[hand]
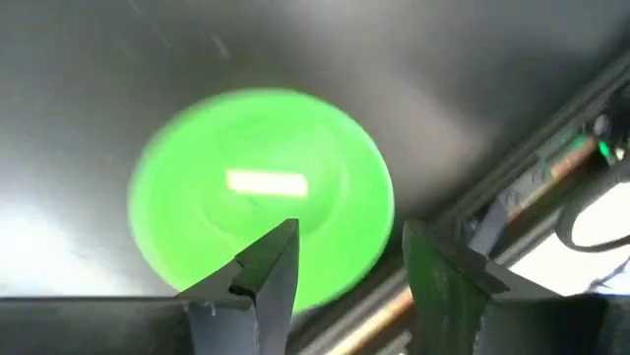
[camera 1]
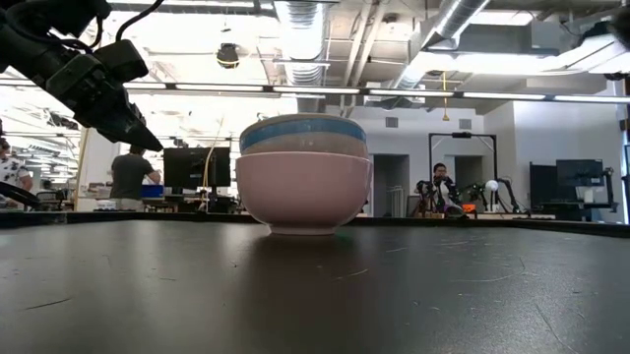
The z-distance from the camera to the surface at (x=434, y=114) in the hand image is 200 mm.
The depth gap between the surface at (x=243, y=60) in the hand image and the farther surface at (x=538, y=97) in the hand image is 36 mm.
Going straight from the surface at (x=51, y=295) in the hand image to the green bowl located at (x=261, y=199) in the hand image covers 152 mm.
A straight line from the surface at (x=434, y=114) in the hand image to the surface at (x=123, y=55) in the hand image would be 179 mm long.
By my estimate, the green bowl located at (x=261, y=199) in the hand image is 202 mm from the camera.
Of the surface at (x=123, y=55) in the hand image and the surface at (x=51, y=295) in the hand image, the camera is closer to the surface at (x=123, y=55) in the hand image.
